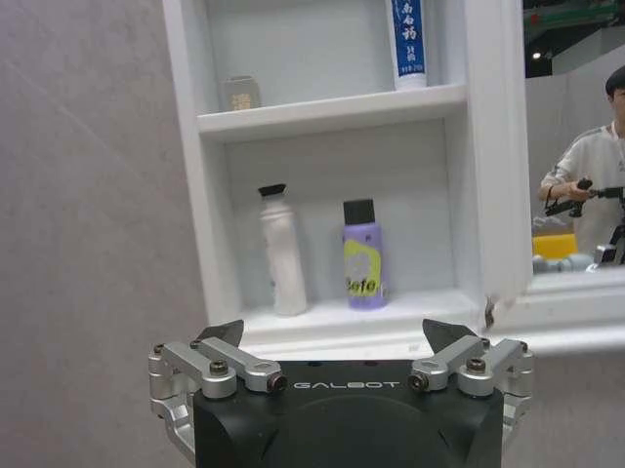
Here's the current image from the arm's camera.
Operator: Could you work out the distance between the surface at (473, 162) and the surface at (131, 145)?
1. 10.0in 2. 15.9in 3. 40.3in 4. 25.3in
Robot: 2
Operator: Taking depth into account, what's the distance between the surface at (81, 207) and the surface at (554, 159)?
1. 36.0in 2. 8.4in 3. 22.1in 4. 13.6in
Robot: 3
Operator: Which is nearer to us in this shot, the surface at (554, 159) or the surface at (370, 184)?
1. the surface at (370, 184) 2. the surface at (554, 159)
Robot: 2
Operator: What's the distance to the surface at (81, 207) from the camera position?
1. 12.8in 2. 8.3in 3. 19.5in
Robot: 3
